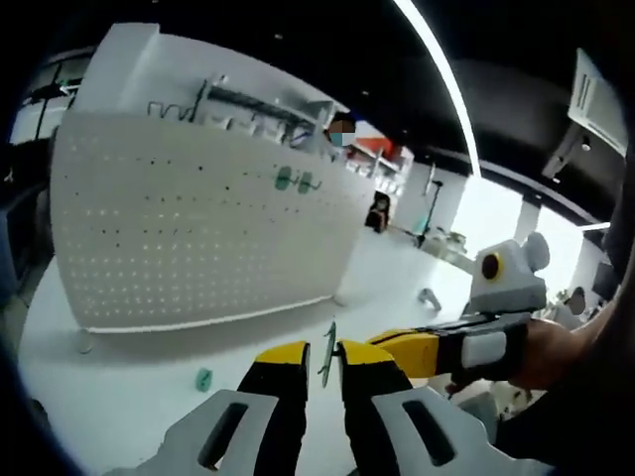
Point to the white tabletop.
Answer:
(118, 398)

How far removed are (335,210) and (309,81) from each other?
10.577ft

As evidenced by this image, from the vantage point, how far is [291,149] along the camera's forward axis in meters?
0.353

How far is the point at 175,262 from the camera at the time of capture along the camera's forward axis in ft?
0.951

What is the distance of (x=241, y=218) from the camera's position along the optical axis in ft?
1.138

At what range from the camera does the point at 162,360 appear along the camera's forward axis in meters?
0.243

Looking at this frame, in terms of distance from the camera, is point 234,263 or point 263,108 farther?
point 263,108

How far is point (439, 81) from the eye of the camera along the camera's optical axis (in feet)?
6.138

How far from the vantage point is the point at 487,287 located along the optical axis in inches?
5.42

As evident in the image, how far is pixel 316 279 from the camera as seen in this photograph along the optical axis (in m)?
0.557

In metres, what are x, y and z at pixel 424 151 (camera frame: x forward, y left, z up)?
(4.441, -2.563, 2.261)

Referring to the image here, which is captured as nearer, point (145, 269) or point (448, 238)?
point (145, 269)

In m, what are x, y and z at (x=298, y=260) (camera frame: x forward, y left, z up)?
(0.483, 0.052, -0.042)

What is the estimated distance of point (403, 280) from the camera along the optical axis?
3.160ft

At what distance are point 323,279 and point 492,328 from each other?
504 millimetres

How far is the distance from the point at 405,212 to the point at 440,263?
12.297 feet

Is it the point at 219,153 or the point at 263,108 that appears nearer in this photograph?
the point at 219,153

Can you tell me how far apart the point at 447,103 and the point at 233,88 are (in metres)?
2.984

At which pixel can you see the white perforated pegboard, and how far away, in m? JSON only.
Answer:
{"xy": [198, 229], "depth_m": 0.300}
